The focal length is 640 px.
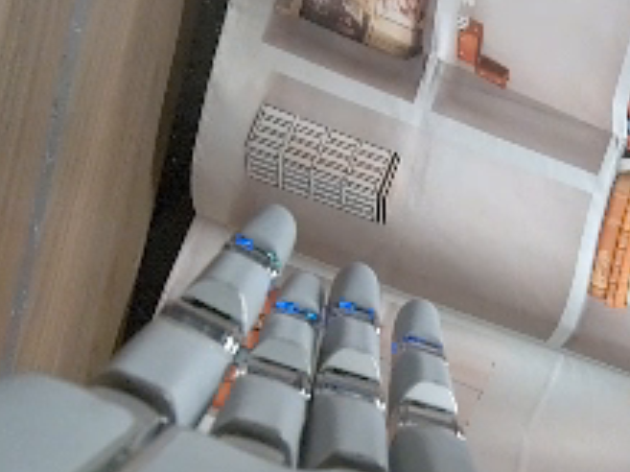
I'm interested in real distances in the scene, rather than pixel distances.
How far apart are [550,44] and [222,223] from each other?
1.191 feet

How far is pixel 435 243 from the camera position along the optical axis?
626mm

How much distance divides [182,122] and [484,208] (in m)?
0.295

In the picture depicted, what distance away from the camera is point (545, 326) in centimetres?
63.1

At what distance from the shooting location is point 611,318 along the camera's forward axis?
2.024 feet

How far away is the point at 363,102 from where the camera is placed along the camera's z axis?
62.8cm

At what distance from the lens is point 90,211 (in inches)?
20.96

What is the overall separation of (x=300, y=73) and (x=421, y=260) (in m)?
0.193

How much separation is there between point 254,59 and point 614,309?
0.415 meters

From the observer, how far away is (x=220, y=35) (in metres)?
0.631

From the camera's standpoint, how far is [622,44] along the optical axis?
63.3 centimetres

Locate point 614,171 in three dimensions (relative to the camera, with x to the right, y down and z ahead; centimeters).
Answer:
(31.0, -6.5, 62.3)

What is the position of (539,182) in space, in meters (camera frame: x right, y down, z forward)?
(0.228, -0.051, 0.625)

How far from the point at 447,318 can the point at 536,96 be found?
0.226 metres

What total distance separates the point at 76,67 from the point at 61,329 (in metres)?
0.183

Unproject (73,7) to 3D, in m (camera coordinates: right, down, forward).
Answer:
(-0.130, -0.118, 0.436)

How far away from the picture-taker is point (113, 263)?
61.4 centimetres

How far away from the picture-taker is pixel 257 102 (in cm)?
62.9
